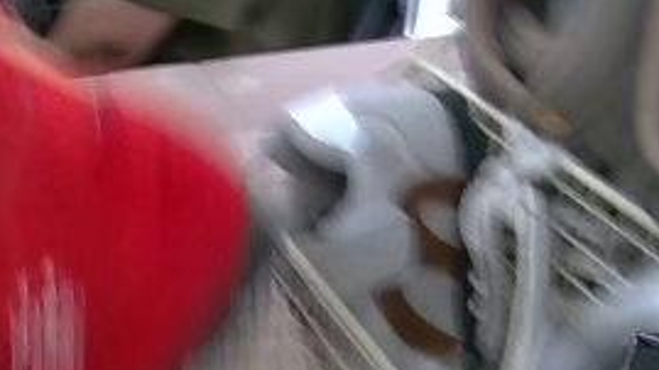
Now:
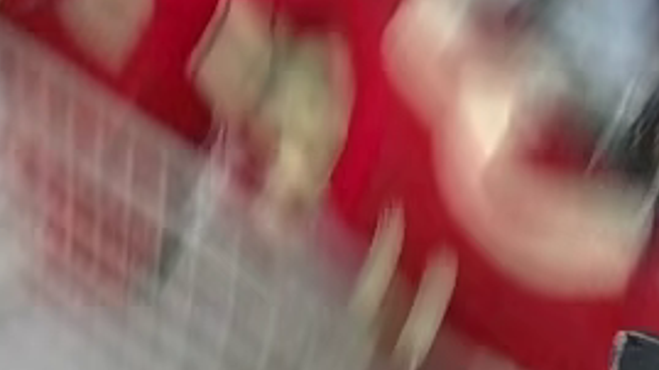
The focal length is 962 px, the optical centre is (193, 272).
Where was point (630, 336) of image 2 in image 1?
on the gripper
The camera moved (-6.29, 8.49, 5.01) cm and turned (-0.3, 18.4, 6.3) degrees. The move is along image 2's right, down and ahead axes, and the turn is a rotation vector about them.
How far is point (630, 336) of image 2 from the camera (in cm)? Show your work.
Same point in image 1: it moves with the camera, so can't triangulate
Estimated depth ≈ 9.8 cm
